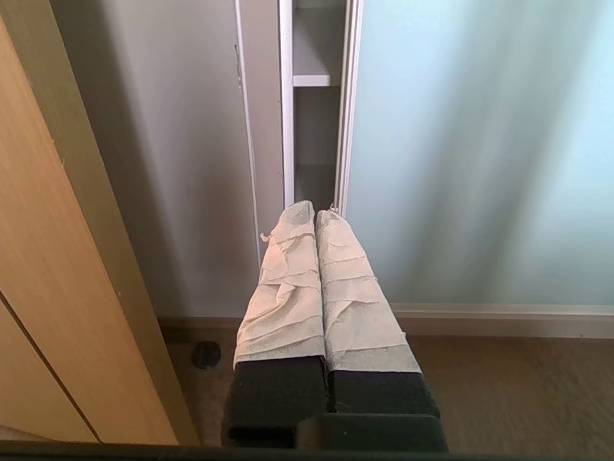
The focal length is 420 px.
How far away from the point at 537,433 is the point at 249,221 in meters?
0.653

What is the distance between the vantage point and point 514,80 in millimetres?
587

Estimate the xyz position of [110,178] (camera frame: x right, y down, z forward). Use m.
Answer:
(-0.313, -0.083, 0.641)

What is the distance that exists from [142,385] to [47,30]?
1.328 ft

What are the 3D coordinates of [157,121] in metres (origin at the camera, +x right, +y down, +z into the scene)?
(-0.214, -0.156, 0.581)

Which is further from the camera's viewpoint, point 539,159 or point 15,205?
point 539,159

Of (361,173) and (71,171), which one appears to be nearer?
(71,171)

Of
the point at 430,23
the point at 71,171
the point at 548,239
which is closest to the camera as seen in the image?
the point at 71,171

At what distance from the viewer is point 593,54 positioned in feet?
1.858

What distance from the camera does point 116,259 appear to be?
1.198 feet

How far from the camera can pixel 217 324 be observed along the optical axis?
90.0 centimetres

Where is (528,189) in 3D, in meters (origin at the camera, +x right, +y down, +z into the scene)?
(0.359, -0.066, 0.704)

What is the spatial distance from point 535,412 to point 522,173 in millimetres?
459

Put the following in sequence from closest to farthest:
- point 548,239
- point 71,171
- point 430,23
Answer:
point 71,171 < point 430,23 < point 548,239

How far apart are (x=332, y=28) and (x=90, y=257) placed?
1.301 feet

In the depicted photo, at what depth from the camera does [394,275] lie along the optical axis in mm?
841

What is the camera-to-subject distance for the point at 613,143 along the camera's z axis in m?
0.651

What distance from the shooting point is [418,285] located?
0.864 metres

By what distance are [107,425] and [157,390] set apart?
0.643 ft

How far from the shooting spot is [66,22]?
1.605ft

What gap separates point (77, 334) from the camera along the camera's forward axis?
1.457 feet

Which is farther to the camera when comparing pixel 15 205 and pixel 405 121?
pixel 405 121

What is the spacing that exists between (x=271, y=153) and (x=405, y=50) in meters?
0.232
